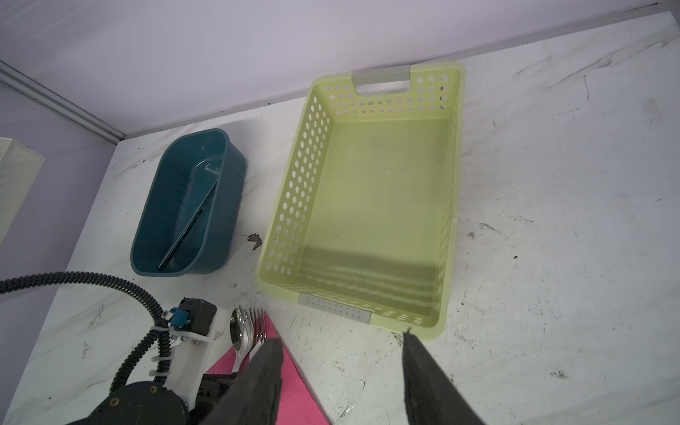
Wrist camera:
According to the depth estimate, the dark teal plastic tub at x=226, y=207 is 42 cm from the camera.
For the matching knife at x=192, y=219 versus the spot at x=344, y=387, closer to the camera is the spot at x=344, y=387.
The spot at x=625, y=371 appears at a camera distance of 23 cm.
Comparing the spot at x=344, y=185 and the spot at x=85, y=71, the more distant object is the spot at x=85, y=71.
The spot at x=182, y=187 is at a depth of 51 cm.
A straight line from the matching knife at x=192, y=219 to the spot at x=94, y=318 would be 28 cm long.
